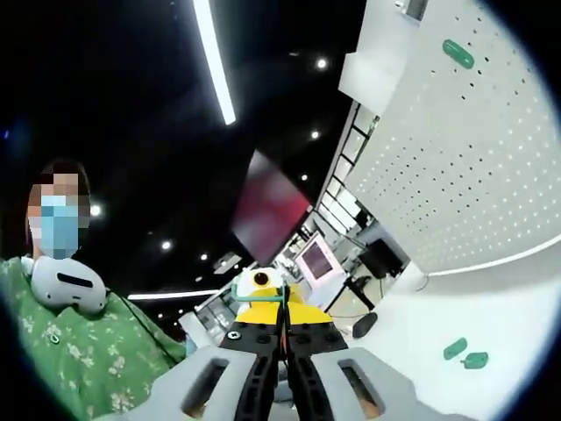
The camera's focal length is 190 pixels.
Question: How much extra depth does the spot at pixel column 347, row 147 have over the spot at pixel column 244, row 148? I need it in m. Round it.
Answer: Around 1.4 m

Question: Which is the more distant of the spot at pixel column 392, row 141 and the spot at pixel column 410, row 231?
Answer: The spot at pixel column 410, row 231

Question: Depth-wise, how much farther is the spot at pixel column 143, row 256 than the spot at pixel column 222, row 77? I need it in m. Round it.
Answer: Around 1.7 m

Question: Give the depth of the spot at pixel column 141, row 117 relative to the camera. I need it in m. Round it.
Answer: Around 1.3 m

